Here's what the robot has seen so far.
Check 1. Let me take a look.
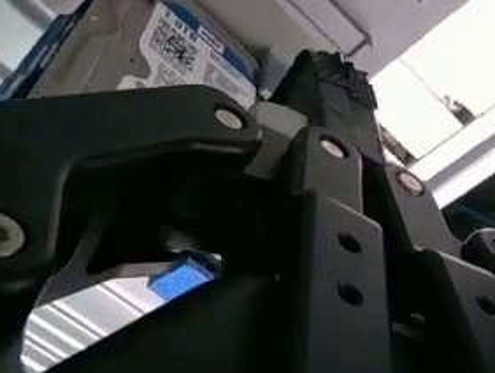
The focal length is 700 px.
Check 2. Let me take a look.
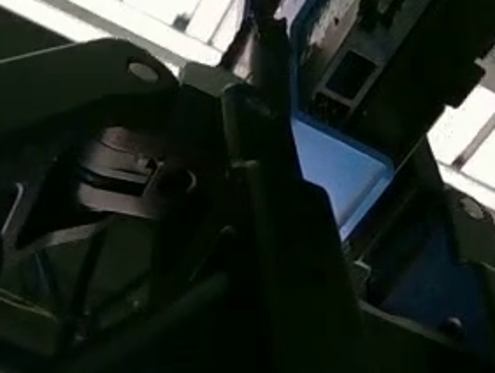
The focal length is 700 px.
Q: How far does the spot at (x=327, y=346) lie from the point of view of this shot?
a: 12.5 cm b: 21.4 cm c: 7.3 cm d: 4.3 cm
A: c
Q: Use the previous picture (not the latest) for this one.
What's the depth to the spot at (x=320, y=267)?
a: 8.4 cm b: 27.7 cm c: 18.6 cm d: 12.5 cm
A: a
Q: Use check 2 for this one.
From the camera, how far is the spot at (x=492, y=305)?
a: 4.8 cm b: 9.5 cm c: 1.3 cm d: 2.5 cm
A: b
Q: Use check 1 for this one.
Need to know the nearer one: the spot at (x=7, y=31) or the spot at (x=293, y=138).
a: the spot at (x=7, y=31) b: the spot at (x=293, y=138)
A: b
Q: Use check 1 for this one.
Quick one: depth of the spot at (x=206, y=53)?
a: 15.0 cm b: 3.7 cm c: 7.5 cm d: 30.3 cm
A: d
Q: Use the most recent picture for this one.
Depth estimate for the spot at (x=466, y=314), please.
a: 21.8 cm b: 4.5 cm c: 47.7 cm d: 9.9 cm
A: d
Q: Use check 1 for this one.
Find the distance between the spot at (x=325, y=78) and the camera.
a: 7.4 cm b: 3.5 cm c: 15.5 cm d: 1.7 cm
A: c
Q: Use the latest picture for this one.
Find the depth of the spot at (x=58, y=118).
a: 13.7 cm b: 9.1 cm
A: b
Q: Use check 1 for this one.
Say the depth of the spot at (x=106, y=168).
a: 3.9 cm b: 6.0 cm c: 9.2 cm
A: c
